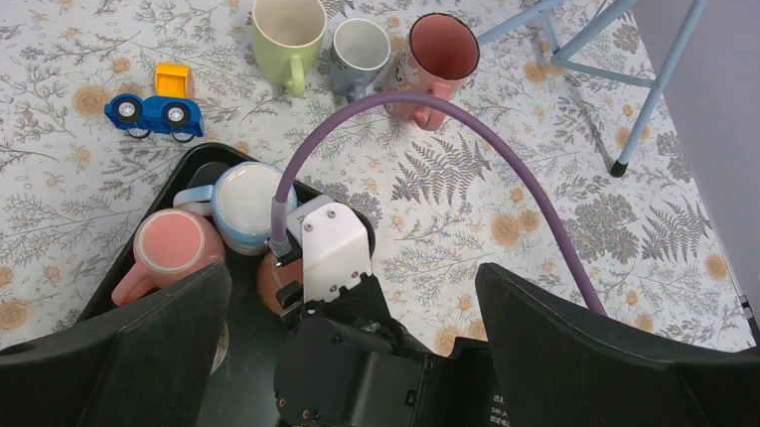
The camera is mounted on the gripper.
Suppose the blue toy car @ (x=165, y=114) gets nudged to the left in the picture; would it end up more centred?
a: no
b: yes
a
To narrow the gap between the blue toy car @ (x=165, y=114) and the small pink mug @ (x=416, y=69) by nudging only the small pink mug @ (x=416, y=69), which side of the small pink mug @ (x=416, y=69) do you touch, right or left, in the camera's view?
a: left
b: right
b
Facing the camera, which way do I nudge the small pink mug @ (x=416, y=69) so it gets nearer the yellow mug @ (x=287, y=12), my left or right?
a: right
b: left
a
